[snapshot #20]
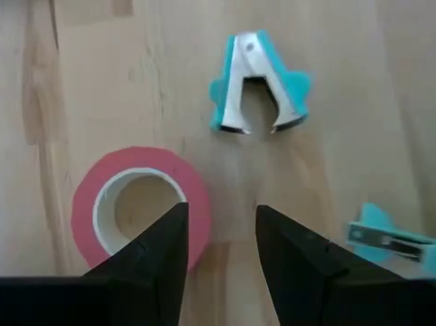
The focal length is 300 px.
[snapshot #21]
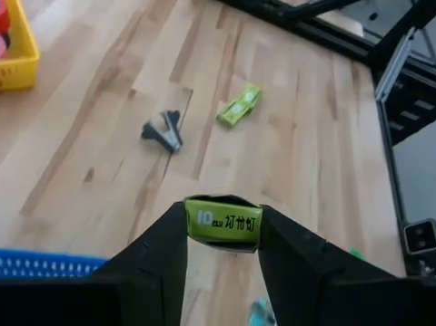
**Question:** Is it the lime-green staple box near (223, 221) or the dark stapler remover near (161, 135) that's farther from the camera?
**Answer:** dark stapler remover

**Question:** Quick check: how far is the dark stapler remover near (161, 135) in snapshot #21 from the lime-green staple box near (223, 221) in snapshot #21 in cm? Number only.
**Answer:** 29.9

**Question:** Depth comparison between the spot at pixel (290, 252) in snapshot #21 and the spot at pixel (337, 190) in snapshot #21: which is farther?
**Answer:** spot at pixel (337, 190) in snapshot #21

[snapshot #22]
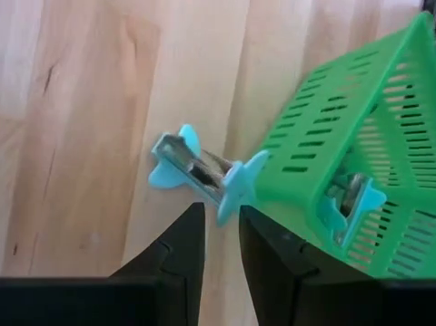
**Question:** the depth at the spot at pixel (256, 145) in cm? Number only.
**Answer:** 16.1

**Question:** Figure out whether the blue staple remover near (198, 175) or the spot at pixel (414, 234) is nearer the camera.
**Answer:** blue staple remover near (198, 175)

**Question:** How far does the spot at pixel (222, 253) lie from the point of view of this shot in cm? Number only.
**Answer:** 15.5

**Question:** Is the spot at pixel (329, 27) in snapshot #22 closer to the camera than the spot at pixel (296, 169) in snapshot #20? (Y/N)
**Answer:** N

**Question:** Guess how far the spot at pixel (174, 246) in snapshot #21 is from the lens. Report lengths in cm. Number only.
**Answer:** 7.3

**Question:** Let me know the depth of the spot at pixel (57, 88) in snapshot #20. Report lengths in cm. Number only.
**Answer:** 15.1

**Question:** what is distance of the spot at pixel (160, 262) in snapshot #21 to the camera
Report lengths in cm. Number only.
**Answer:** 6.4

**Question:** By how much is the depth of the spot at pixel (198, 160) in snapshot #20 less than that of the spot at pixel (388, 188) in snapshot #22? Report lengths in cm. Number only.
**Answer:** 8.5

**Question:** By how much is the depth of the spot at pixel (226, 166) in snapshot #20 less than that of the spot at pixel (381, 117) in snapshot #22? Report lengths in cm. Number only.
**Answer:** 3.9

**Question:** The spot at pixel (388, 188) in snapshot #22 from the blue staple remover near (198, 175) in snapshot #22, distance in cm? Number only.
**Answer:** 17.8

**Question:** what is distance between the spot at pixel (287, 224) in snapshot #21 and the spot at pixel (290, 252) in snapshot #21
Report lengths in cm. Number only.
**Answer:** 1.4

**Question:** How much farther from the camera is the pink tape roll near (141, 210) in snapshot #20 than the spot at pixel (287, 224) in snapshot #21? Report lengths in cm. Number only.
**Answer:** 5.8

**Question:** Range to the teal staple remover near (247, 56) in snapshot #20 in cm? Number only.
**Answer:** 14.2

